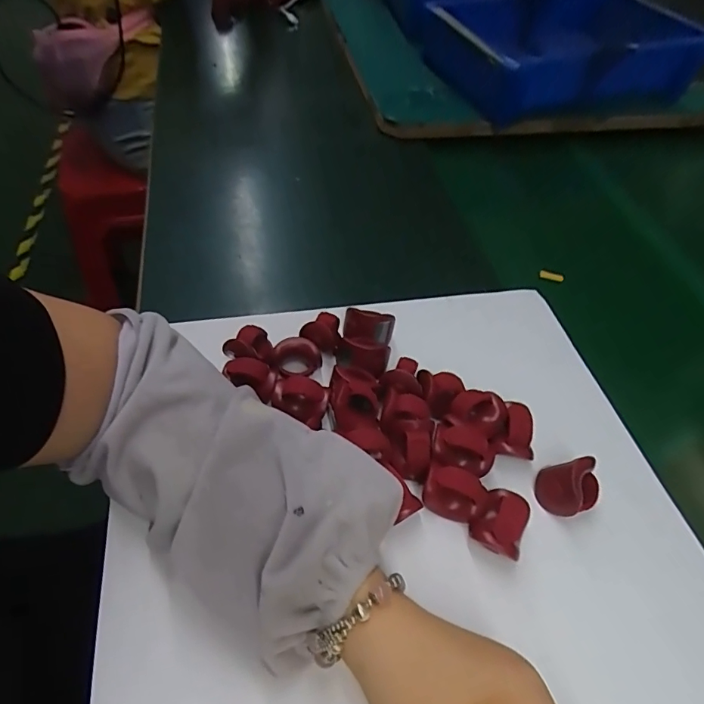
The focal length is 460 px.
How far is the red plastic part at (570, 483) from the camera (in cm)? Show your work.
Edge pixels: (533, 487), (599, 487)
True size ≈ 4.2 cm
Apparent size = 599 − 533 = 66 px
Distance from the camera = focal length × true size / apparent size = 460 × 4.2 / 66 = 29.3 cm
